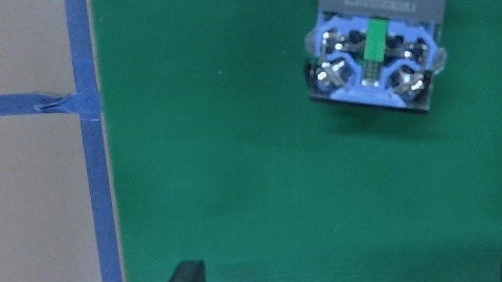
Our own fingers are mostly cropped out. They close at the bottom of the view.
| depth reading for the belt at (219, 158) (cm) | 15.4 |
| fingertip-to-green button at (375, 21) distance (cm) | 8.6 |
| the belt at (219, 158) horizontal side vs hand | left |
